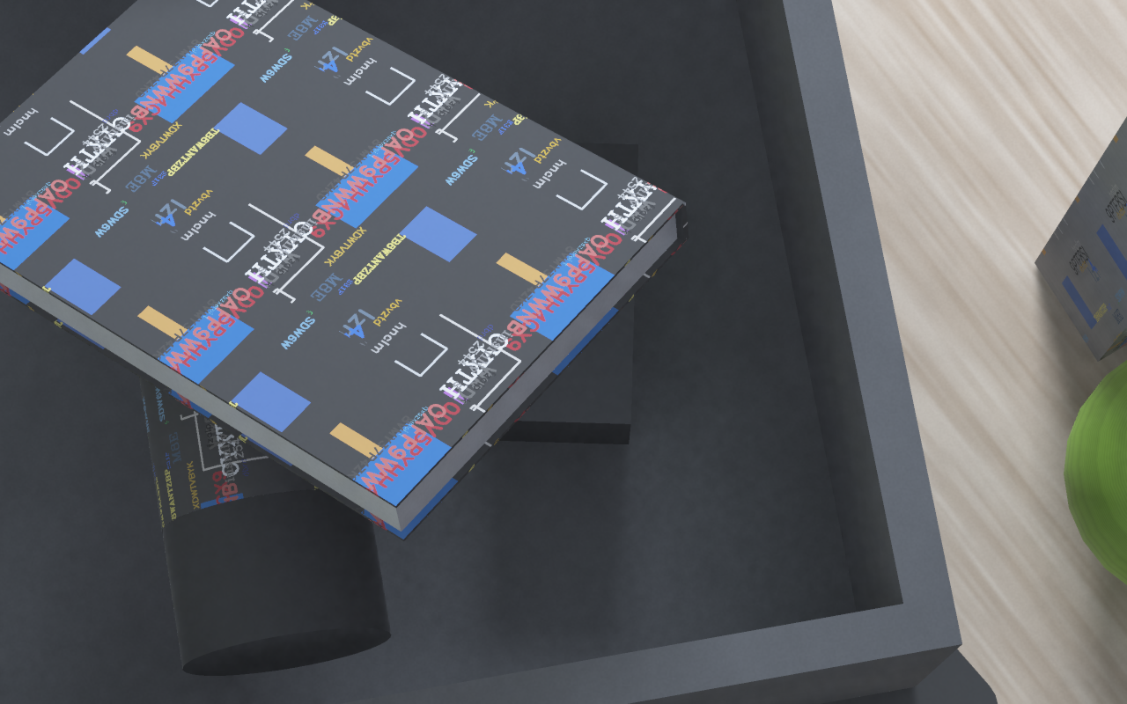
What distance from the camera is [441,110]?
874 millimetres

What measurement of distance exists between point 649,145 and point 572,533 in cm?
12.7

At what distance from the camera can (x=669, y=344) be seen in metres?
0.989

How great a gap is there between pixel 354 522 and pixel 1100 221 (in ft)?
0.754

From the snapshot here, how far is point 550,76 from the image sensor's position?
1.006m

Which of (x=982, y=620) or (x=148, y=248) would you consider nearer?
(x=148, y=248)

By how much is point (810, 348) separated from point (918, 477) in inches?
4.64

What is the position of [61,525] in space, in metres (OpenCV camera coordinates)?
(-0.156, 0.054, 0.978)

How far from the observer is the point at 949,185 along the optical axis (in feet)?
3.289

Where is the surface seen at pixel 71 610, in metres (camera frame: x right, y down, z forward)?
(-0.151, 0.080, 0.973)

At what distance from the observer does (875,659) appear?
2.795 feet

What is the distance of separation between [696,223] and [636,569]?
112 mm

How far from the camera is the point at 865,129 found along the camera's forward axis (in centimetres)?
100.6

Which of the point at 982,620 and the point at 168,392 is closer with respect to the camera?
the point at 168,392

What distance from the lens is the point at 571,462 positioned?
38.64 inches

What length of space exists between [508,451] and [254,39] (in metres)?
0.163

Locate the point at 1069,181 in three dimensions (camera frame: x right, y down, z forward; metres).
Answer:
(0.161, -0.054, 1.003)

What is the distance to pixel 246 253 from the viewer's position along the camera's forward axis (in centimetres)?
84.8

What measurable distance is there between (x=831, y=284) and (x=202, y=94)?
185 millimetres

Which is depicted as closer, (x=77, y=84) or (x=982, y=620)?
(x=77, y=84)

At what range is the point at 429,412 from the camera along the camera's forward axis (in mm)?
810
